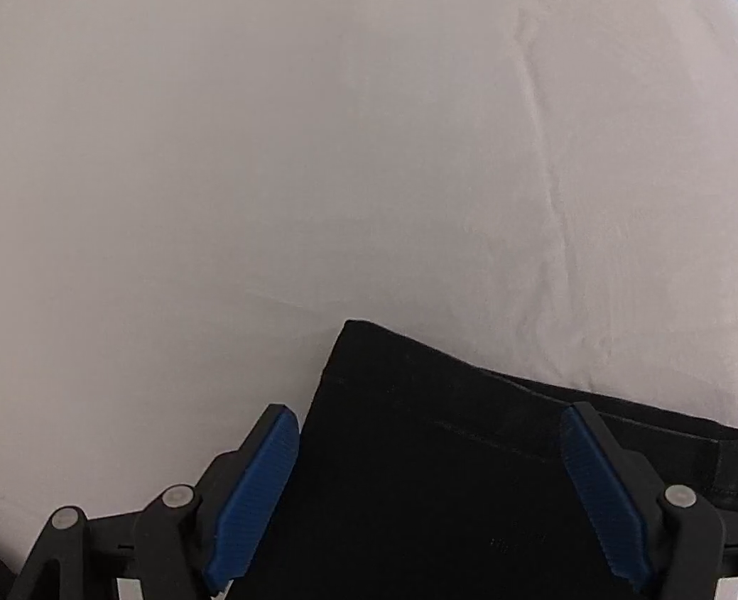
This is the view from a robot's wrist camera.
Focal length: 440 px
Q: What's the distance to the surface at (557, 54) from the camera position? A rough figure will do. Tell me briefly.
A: It's 21 centimetres away.
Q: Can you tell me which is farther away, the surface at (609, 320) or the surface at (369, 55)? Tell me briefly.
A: Farther: the surface at (369, 55)
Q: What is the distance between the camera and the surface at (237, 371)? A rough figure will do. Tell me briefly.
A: Close to 17 centimetres.
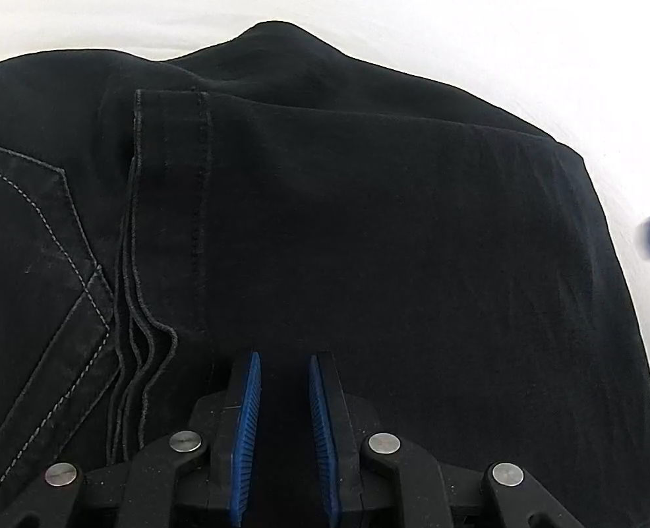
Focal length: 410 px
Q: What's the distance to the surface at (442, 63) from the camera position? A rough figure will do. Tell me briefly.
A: It's 26 centimetres away.
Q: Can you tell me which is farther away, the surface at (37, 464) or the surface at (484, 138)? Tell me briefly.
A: Farther: the surface at (484, 138)
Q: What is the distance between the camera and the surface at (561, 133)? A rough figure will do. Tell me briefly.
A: Close to 29 centimetres.
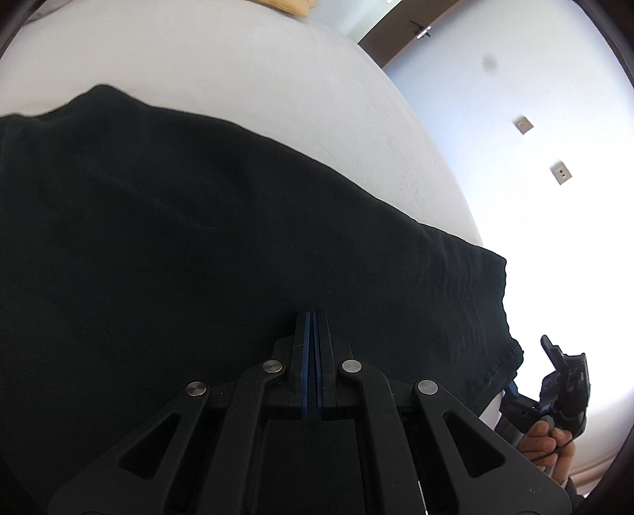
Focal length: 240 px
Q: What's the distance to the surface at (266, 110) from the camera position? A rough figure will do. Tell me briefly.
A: It's 23 centimetres away.
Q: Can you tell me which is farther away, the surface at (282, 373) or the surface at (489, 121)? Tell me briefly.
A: Farther: the surface at (489, 121)
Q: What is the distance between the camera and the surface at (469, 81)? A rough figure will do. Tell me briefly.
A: Close to 107 centimetres.
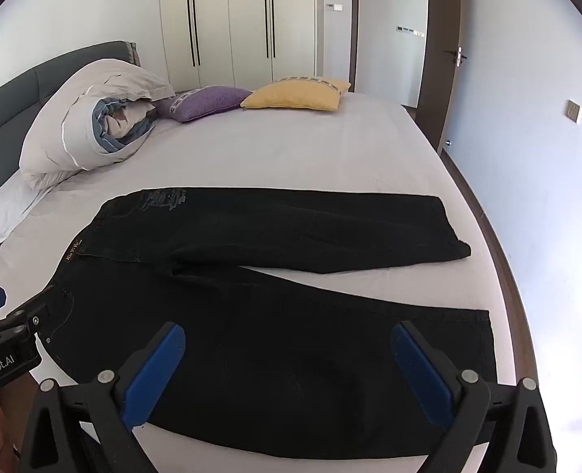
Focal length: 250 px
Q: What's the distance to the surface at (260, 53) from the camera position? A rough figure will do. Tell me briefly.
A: It's 210 centimetres away.
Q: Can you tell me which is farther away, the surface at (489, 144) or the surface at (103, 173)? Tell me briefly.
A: Farther: the surface at (489, 144)
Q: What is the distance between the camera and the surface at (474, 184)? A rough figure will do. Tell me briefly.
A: Close to 147 centimetres.
